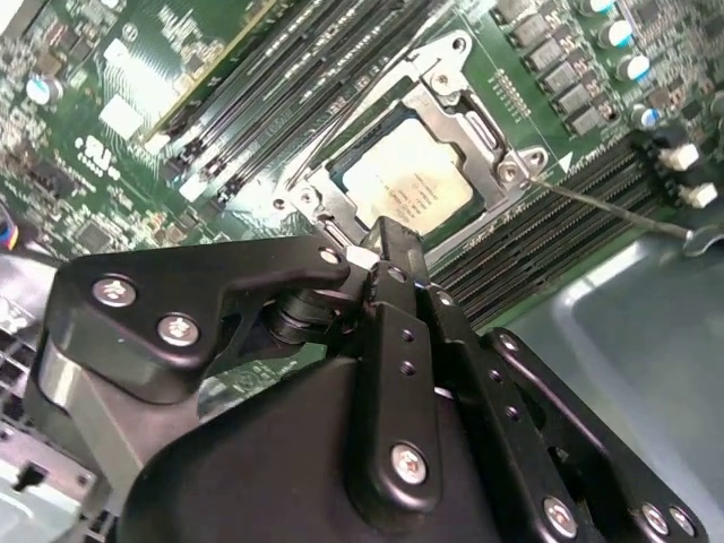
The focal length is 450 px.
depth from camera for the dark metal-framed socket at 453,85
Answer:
17.0 centimetres.
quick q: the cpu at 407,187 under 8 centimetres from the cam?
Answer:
No.
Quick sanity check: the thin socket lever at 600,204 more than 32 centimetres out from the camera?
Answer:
No.
